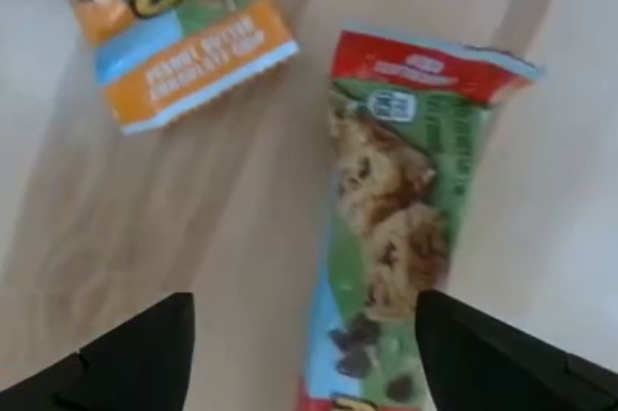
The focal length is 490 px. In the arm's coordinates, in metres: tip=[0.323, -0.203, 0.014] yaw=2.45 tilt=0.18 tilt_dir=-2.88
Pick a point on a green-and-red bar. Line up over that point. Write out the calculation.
Green-and-red bar: pixel (391, 256)
Where the gripper would land: (293, 285)
Gap right in the picture ≈ 0.020 m
Gap up in the picture ≈ 0.012 m
Picture right, in the arm's axes = (cos(yaw), sin(yaw)) = (cos(2.45), sin(2.45)) = (-0.770, 0.638)
Picture up, in the arm's axes = (-sin(yaw), cos(yaw)) = (-0.638, -0.770)
Move = gap right × picture right + gap up × picture up = 0.020 × (-0.770, 0.638) + 0.012 × (-0.638, -0.770) = (-0.023, 0.004) m
Goal = tip + move = (0.323, -0.203) + (-0.023, 0.004) = (0.300, -0.199) m
Distance to move = √((-0.023)² + 0.004²) = 0.023 m
Already lined up (within 0.02 m)? 0.023 ≥ 0.02, so no
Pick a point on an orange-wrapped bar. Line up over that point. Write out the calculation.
Orange-wrapped bar: pixel (178, 20)
Where the gripper would land: (293, 285)
Gap right in the picture ≈ -0.027 m
Gap up in the picture ≈ 0.064 m
Picture right, in the arm's axes = (cos(yaw), sin(yaw)) = (cos(2.45), sin(2.45)) = (-0.770, 0.638)
Picture up, in the arm's axes = (-sin(yaw), cos(yaw)) = (-0.638, -0.770)
Move = gap right × picture right + gap up × picture up = -0.027 × (-0.770, 0.638) + 0.064 × (-0.638, -0.770) = (-0.020, -0.067) m
Goal = tip + move = (0.323, -0.203) + (-0.020, -0.067) = (0.303, -0.270) m
Distance to move = √((-0.020)² + (-0.067)²) = 0.070 m
Already lined up (within 0.02 m)? 0.070 ≥ 0.02, so no
